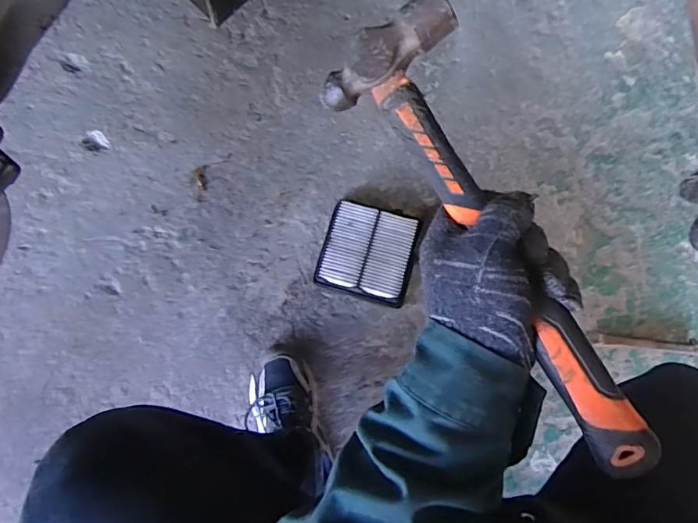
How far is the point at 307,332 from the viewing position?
852mm

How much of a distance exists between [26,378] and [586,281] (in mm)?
984

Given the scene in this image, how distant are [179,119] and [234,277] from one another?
0.34 meters

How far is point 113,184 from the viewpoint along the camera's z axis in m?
0.94

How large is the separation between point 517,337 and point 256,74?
854mm

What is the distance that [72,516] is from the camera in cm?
34.4

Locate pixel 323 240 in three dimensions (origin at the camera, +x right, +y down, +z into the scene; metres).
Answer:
(-0.046, -0.040, 0.899)

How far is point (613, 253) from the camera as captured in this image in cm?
83.6

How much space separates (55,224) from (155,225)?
0.18m

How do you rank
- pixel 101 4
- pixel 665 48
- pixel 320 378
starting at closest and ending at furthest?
pixel 320 378
pixel 665 48
pixel 101 4

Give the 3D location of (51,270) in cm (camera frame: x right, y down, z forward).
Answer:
(-55.5, 1.6, 93.8)

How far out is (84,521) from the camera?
0.34 meters

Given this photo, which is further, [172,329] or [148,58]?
[148,58]

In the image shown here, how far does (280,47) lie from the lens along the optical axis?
99.2cm

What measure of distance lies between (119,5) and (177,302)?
0.66m

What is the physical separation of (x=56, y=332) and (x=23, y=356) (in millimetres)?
62

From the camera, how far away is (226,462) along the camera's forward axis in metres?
0.42

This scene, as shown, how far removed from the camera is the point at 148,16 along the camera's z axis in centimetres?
103.1

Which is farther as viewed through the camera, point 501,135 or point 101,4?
point 101,4

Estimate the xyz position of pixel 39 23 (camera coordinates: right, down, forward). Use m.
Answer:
(-0.392, -0.303, 0.630)

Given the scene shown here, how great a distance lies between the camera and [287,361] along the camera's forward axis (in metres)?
0.81

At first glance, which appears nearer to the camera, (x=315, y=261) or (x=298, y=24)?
(x=315, y=261)

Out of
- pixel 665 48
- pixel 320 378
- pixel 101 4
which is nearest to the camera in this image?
pixel 320 378
